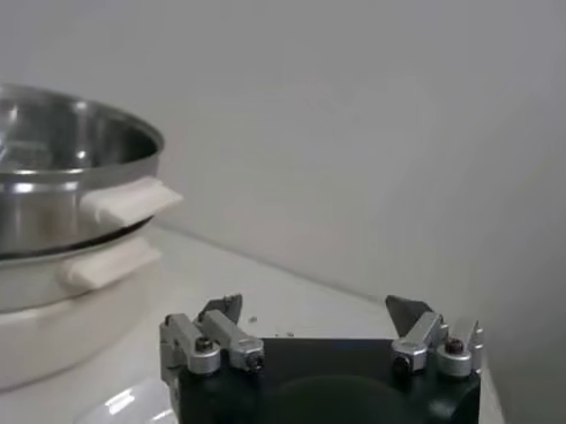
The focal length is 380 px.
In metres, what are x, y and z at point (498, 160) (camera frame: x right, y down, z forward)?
(0.286, -0.068, 0.486)

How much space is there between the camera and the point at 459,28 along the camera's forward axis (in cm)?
44.9

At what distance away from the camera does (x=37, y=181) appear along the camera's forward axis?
26.3cm

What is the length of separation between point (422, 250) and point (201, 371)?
508 mm

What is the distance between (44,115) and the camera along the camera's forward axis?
1.420 ft

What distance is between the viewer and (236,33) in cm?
56.1

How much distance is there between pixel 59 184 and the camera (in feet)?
0.89

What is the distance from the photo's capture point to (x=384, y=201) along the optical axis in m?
0.57

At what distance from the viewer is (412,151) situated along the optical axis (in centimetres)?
52.5

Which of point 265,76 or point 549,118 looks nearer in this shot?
point 549,118

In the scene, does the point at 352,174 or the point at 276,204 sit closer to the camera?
the point at 352,174

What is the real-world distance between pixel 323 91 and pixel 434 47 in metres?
0.16

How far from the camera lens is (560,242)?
1.638 ft

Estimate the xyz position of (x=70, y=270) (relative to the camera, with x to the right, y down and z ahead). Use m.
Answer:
(-0.168, 0.046, 0.305)

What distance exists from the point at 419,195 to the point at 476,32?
221 mm

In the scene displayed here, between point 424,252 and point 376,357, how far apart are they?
1.543 feet

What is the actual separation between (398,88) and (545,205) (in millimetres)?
251

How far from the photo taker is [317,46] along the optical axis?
522 millimetres

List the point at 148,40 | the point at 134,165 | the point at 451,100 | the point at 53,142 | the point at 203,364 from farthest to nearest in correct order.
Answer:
the point at 148,40, the point at 451,100, the point at 53,142, the point at 134,165, the point at 203,364

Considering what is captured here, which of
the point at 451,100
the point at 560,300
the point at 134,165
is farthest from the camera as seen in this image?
the point at 560,300

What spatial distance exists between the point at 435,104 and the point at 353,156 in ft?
0.44

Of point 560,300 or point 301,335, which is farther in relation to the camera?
point 560,300

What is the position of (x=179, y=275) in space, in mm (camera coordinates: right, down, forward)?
(-144, 89, 529)
